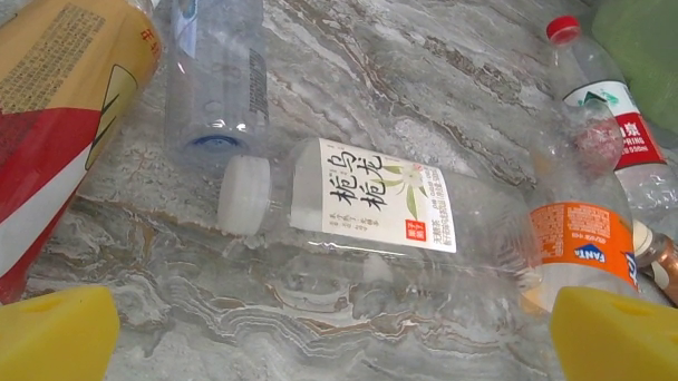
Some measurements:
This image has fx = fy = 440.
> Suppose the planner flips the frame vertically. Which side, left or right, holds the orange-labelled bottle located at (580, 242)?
Right.
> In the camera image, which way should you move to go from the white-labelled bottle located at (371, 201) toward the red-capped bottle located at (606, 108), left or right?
Right.
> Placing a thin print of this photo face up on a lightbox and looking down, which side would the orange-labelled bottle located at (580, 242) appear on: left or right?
Right.
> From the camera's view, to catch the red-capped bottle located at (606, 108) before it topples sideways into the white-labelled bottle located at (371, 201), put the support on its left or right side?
Left.
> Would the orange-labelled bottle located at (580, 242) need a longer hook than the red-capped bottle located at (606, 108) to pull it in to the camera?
No.
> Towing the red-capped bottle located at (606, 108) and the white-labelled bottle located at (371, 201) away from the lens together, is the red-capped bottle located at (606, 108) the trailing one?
No.
